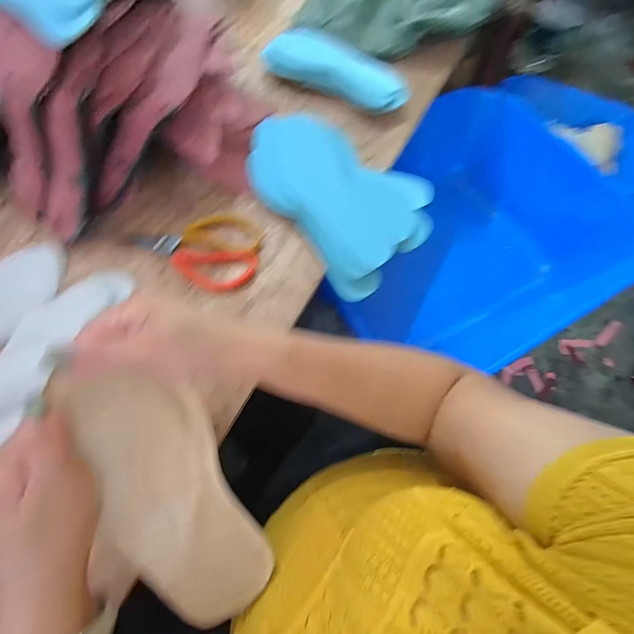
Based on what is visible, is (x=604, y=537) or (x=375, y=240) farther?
(x=375, y=240)

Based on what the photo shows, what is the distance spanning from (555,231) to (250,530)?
783mm

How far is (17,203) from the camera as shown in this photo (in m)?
0.423

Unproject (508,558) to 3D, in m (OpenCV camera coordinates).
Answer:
(0.095, 0.120, 0.169)

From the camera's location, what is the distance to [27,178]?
399 millimetres

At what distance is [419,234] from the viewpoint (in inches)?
16.39

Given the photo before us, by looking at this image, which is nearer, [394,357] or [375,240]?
[394,357]

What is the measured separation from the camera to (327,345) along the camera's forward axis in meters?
0.295

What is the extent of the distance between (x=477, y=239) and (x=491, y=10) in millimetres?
428

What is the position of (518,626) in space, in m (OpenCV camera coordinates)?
(0.084, 0.130, 0.143)

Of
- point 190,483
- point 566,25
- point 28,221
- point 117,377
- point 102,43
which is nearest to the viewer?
point 117,377

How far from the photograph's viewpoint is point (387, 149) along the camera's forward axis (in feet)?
1.736

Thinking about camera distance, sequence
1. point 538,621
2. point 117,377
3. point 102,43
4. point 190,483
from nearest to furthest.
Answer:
point 538,621, point 117,377, point 190,483, point 102,43

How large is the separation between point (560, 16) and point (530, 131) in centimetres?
168.3

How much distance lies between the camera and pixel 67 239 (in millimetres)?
418

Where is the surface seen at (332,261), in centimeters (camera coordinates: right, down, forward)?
(1.9, -6.8, 41.8)

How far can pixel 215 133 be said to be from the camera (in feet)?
1.404

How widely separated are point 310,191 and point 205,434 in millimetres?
300

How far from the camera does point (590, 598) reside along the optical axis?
13.9 cm

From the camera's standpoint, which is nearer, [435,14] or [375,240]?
[375,240]

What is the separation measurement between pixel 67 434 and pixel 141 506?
76mm

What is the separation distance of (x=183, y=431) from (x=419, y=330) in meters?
0.544

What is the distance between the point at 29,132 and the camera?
1.204ft
